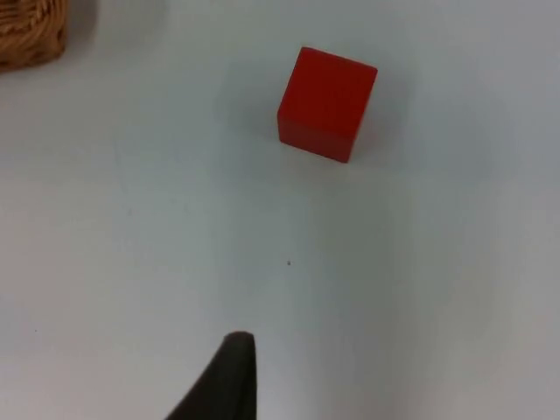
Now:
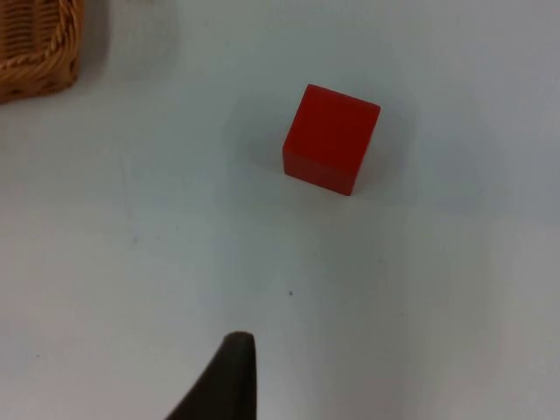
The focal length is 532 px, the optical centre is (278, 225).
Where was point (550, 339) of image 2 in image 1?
[551, 301]
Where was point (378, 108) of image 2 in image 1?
[375, 70]
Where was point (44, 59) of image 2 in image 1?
[30, 28]
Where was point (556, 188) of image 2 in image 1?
[557, 149]
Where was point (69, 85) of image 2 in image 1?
[57, 56]
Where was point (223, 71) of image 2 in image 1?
[215, 36]
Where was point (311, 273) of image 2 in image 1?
[310, 241]
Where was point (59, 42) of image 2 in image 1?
[45, 10]
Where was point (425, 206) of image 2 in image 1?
[424, 170]
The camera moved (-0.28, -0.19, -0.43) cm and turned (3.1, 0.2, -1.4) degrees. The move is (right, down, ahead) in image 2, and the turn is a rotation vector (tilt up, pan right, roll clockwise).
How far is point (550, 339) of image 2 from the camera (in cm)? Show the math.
Match in image 1: (551, 301)
Lens distortion: small
Corrected for the turn = (551, 301) rotated by (-3.1, -0.2, 1.4) degrees = (549, 337)
Parallax in y = 337 − 339 = -2 px, too small to triangulate
Estimated depth ≈ 34.1 cm
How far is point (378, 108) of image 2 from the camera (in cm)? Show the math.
Match in image 1: (375, 70)
Lens distortion: small
Corrected for the turn = (375, 70) rotated by (-3.1, -0.2, 1.4) degrees = (375, 103)
Parallax in y = 103 − 108 = -5 px, too small to triangulate
Estimated depth ≈ 33.5 cm
